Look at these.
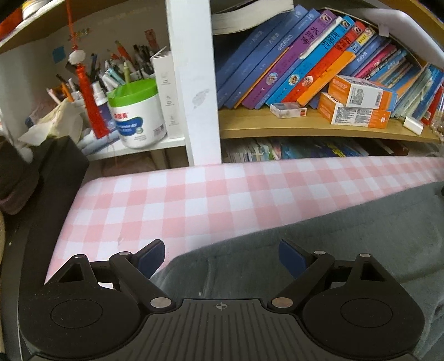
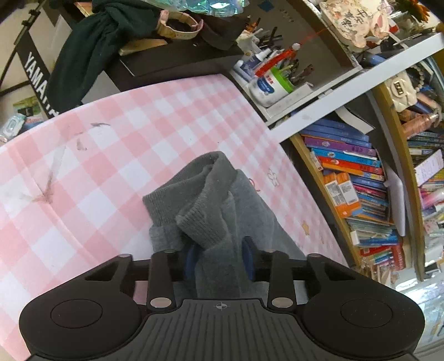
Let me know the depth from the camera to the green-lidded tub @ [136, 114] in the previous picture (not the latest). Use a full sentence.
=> The distance between the lens and the green-lidded tub @ [136, 114] in the previous picture (not the latest) is 283 millimetres.
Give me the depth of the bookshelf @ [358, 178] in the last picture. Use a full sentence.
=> The distance from the camera to the bookshelf @ [358, 178] in the last picture is 564 millimetres.
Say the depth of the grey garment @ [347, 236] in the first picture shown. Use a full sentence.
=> The distance between the lens and the grey garment @ [347, 236] in the first picture shown is 187 millimetres.
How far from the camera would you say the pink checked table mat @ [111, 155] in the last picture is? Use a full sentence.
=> The scene depth at the pink checked table mat @ [111, 155] in the last picture is 173 millimetres.
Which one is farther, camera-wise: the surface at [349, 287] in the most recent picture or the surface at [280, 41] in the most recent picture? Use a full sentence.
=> Depth comparison of the surface at [349, 287] in the most recent picture and the surface at [280, 41] in the most recent picture: the farther is the surface at [280, 41] in the most recent picture.
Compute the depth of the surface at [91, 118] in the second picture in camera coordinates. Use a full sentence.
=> The estimated depth of the surface at [91, 118] in the second picture from the camera is 168 millimetres.
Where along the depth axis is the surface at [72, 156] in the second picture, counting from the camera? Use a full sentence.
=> Looking through the camera, the surface at [72, 156] in the second picture is about 143 millimetres away.
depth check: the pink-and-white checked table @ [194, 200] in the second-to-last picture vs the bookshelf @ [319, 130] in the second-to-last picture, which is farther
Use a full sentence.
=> Given the pink-and-white checked table @ [194, 200] in the second-to-last picture and the bookshelf @ [319, 130] in the second-to-last picture, the farther one from the lens is the bookshelf.
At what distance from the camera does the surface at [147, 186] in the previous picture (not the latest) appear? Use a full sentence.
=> Relative to the camera, the surface at [147, 186] in the previous picture (not the latest) sits at a depth of 269 millimetres.
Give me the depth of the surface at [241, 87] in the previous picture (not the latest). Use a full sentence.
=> The surface at [241, 87] in the previous picture (not the latest) sits 302 millimetres from the camera.
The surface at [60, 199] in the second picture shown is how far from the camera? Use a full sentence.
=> The range from the camera to the surface at [60, 199] in the second picture shown is 125 millimetres.
